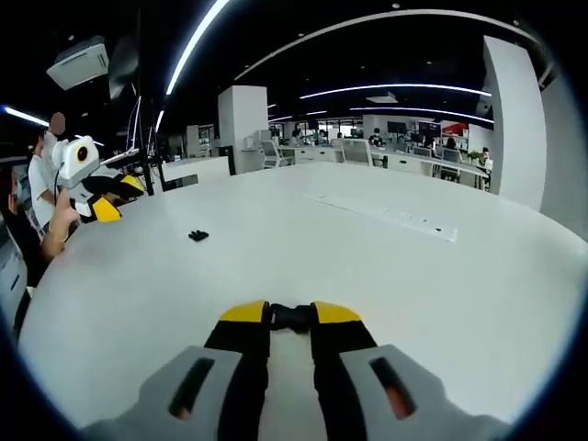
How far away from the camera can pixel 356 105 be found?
14.268ft

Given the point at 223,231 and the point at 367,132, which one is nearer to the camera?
the point at 223,231

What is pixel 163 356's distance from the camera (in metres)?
0.086

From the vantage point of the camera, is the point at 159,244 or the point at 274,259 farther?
the point at 159,244

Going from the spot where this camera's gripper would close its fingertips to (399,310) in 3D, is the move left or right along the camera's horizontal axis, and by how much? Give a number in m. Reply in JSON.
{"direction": "right", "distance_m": 0.071}

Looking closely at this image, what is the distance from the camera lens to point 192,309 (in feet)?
0.441

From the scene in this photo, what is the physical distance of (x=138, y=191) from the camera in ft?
0.713

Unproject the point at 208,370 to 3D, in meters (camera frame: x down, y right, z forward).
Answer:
(0.054, -0.031, 0.048)

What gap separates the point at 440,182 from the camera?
1.919 feet

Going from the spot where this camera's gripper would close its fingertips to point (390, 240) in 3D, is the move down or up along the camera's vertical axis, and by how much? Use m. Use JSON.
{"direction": "up", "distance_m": 0.029}

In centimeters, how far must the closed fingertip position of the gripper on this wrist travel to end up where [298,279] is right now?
4.5

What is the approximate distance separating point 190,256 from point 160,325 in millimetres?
107

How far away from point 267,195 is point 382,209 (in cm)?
25.4

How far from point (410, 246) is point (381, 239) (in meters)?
0.039

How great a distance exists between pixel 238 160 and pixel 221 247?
15.185 ft

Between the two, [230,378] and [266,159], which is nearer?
[230,378]

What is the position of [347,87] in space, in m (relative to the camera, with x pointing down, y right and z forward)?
(-3.303, 1.334, 3.899)

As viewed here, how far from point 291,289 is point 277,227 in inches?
5.21

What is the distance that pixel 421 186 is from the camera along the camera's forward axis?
0.516 meters

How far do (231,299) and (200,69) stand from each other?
4.575 metres

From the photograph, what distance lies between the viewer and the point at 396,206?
13.56 inches

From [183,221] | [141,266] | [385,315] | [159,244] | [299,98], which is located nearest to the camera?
[385,315]

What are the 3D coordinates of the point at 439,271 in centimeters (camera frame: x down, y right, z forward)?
(5.4, 15.3, 15.7)

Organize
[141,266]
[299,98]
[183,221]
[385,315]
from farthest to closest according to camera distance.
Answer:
[299,98] → [183,221] → [141,266] → [385,315]

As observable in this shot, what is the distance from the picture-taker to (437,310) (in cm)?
11.3

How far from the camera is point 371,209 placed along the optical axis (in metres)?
0.328

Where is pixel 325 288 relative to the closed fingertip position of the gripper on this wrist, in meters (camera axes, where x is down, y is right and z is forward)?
(0.004, 0.016, 0.031)
